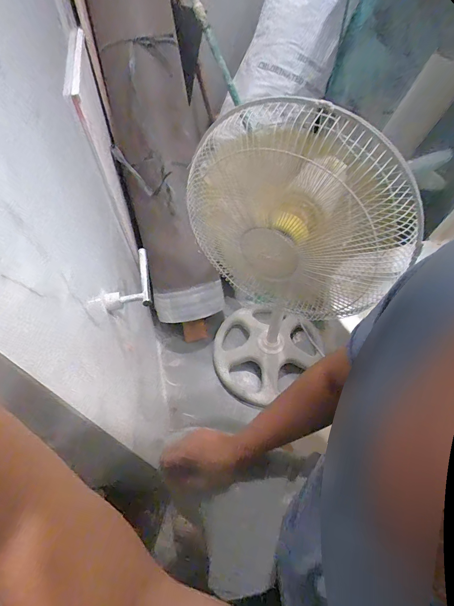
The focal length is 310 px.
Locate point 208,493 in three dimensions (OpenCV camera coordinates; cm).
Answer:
(-3.2, 32.6, 53.6)

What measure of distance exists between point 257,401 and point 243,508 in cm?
57.4

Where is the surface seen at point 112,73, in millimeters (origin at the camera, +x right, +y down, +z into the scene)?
(-356, -711, 971)

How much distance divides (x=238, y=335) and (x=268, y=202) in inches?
29.00

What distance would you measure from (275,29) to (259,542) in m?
1.40

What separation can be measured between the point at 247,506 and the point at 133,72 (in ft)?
3.66

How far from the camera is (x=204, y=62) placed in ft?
3.51

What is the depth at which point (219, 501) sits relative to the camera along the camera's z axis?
0.53 m

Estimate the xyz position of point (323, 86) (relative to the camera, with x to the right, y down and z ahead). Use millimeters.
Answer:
(377, -846, 1223)

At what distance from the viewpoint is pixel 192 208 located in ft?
2.09

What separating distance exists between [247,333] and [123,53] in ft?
3.25

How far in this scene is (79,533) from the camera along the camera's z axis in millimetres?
228

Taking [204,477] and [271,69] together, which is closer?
[204,477]

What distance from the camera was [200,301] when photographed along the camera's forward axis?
114.8 centimetres

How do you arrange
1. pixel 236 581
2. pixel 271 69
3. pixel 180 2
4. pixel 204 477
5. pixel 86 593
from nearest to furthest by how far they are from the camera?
pixel 86 593, pixel 236 581, pixel 204 477, pixel 180 2, pixel 271 69

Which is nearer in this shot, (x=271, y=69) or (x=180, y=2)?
(x=180, y=2)

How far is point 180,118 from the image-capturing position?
41.43 inches

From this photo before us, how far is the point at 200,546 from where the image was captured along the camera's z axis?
485 millimetres

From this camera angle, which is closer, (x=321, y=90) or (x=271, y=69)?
(x=271, y=69)

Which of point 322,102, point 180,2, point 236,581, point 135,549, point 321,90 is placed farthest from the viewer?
point 321,90

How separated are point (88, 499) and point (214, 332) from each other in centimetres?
101.0

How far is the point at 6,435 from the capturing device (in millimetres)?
225

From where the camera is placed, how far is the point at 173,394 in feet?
3.67
